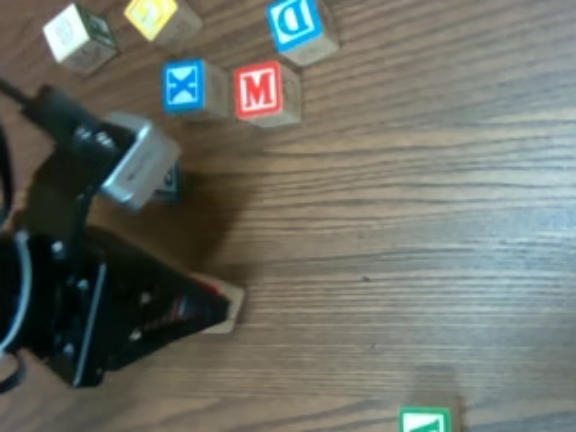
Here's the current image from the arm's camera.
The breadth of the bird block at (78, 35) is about 42 millimeters.
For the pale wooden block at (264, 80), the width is 40 millimeters.
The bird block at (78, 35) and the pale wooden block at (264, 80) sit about 144 millimeters from each other.
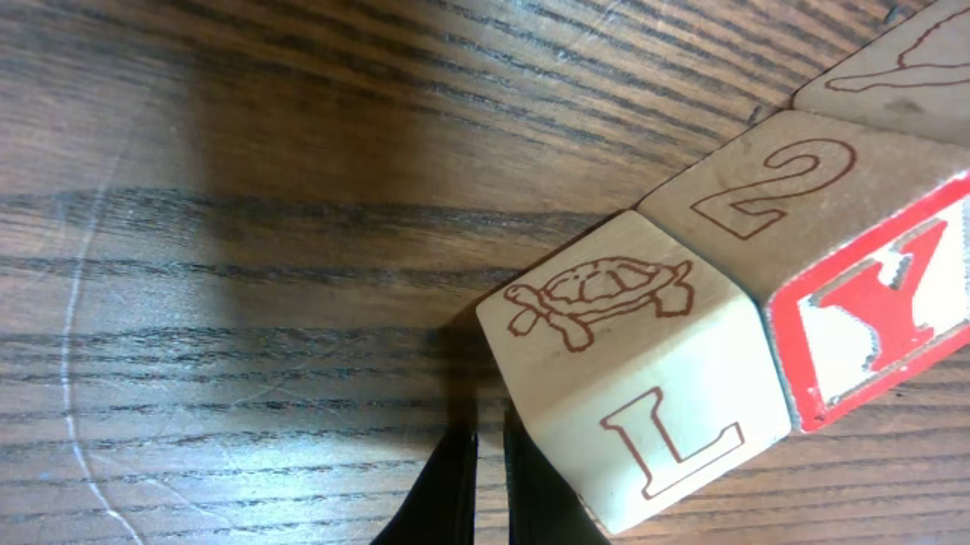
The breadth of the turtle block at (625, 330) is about 32 millimeters.
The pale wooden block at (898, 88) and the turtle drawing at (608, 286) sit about 51 millimeters from each other.
